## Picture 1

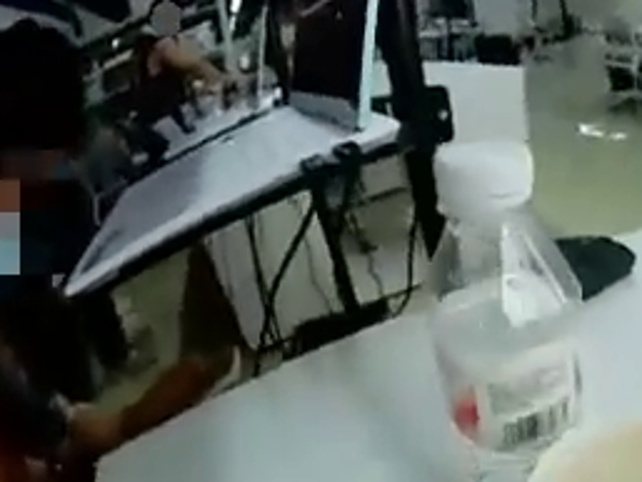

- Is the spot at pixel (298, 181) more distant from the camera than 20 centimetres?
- Yes.
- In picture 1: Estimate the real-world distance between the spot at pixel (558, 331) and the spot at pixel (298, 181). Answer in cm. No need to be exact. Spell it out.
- Twenty-four centimetres.
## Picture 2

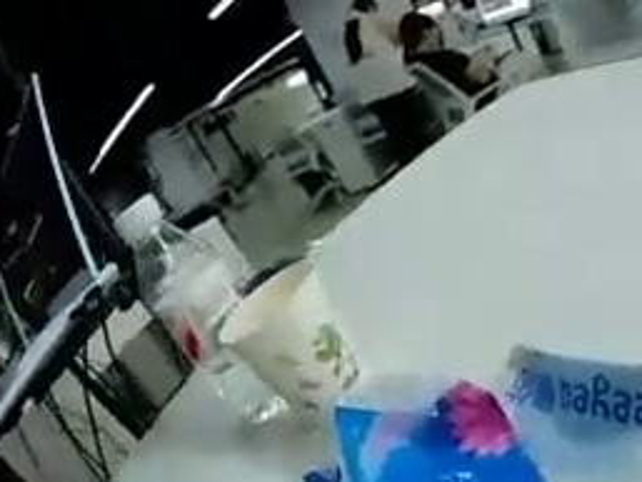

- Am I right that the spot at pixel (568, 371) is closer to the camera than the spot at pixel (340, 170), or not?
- Yes.
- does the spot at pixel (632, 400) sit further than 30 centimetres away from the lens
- No.
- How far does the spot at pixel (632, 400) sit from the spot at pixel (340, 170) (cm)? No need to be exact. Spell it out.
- Four hundred twenty centimetres.
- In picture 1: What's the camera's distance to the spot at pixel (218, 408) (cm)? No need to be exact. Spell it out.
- Forty centimetres.
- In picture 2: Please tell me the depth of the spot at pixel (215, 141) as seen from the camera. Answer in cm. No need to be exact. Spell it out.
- Five hundred fourteen centimetres.
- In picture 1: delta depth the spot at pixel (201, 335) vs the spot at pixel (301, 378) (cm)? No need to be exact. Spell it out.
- One hundred eighty-five centimetres.
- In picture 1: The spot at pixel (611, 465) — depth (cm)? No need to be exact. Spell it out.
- Fifteen centimetres.
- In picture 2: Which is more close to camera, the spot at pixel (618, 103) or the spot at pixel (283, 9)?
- The spot at pixel (618, 103).
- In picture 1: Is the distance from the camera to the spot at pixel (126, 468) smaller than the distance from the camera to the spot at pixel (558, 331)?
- No.
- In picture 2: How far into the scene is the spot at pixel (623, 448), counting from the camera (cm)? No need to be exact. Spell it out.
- Fifteen centimetres.
